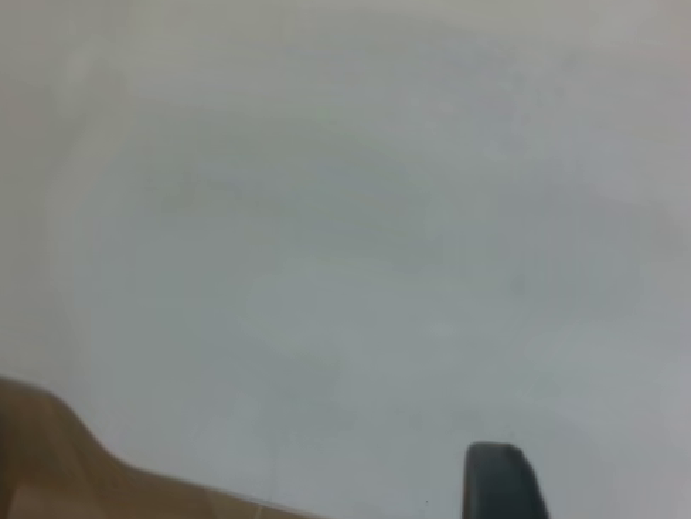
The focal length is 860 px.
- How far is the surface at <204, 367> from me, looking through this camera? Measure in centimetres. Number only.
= 42.1
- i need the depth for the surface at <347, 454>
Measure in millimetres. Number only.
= 407
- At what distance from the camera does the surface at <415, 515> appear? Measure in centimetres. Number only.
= 39.7
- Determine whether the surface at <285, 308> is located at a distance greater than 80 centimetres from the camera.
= no
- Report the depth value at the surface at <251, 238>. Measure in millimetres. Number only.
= 445
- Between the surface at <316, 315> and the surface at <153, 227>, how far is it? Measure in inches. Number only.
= 3.9
